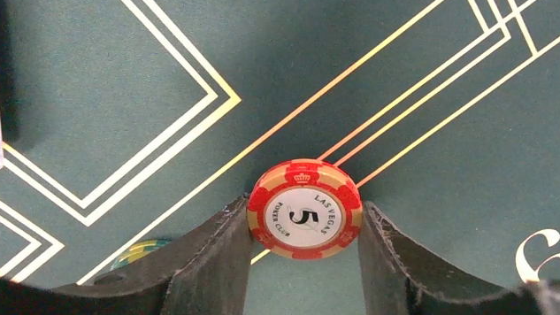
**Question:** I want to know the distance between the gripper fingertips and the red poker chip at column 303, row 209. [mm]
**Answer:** 16 mm.

